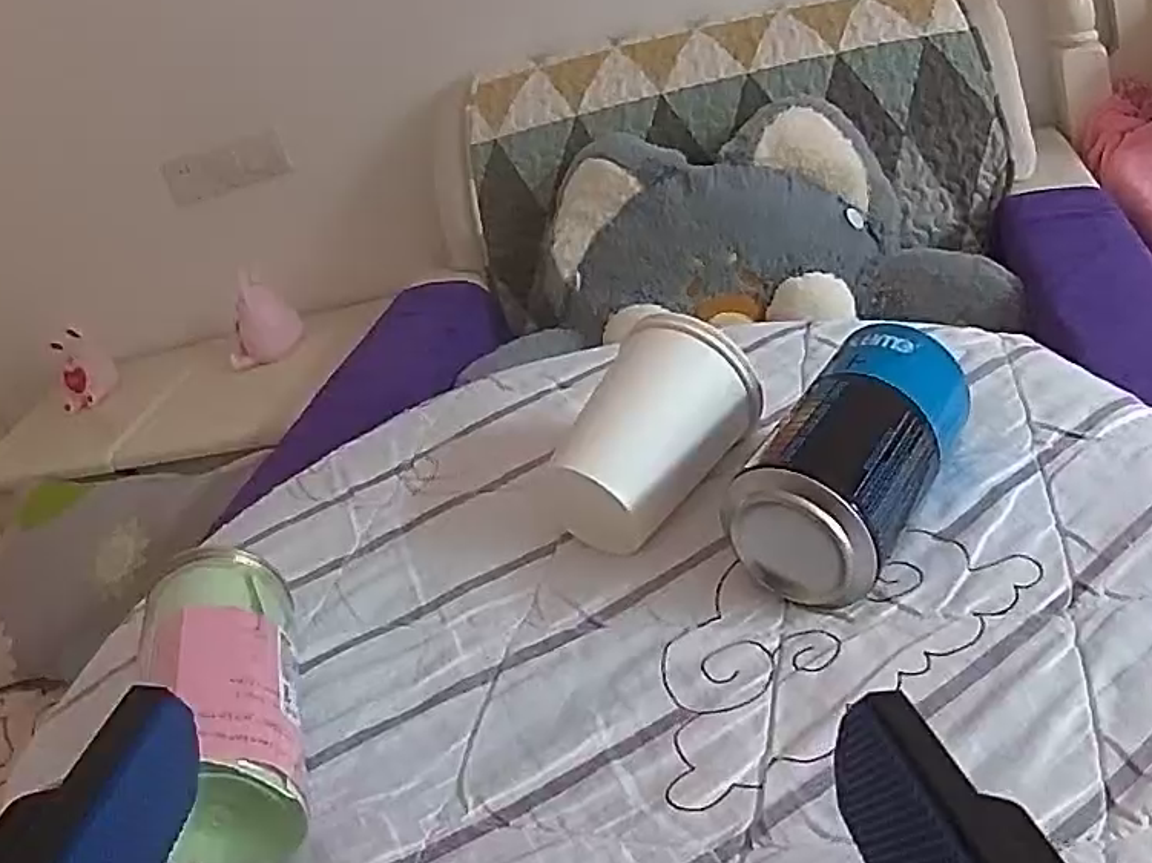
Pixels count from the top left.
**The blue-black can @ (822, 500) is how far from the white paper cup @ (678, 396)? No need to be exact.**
11 cm

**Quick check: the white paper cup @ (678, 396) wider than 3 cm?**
Yes

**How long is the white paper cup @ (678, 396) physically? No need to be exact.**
11 cm

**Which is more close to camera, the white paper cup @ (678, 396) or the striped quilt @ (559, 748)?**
The striped quilt

